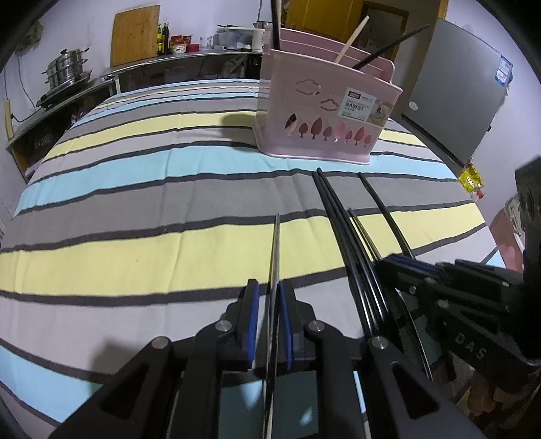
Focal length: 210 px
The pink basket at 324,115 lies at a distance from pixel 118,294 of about 226 mm.
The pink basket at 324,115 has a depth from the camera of 175 mm.
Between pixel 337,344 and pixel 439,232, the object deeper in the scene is pixel 439,232.
